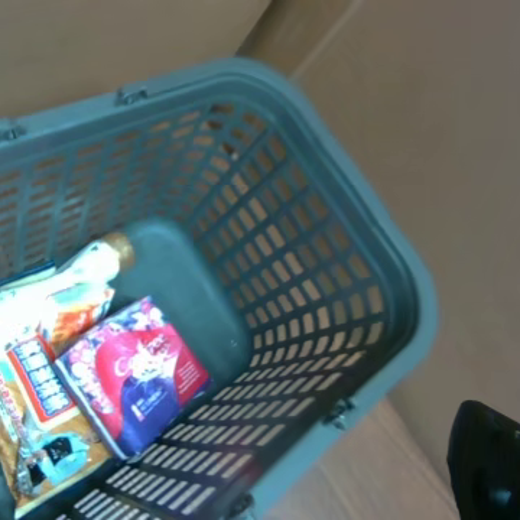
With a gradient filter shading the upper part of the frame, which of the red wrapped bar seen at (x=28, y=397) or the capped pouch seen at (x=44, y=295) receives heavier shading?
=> The capped pouch.
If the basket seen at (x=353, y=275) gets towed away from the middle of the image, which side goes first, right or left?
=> Right.
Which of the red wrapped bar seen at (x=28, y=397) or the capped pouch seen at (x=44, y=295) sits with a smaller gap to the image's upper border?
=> The capped pouch.
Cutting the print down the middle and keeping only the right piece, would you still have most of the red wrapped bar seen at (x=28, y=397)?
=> No.
